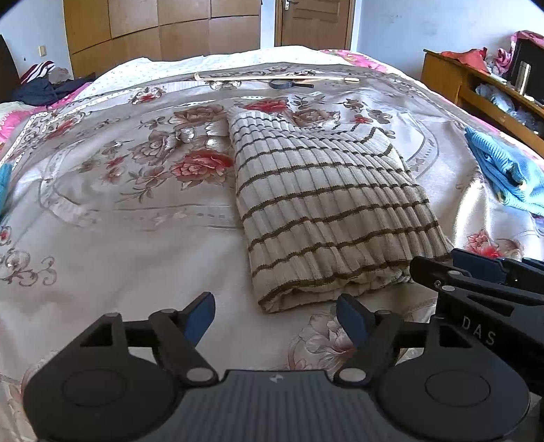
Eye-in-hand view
### I'm wondering how far the spot at (334, 56) is from the spot at (240, 321). I need it in cm. A rough figure will do. Format: JSON
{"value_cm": 119}

### For my depth test, please say which of the spot at (99, 115) and the spot at (157, 282) is the farther object. Format: JSON
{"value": "spot at (99, 115)"}

### Would you say the spot at (473, 102) sits under 40 cm away from the camera? Format: JSON
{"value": false}

### Say how far the spot at (384, 221) is from the spot at (99, 115). I need it in cm. A rough figure will do. Format: JSON
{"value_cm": 69}

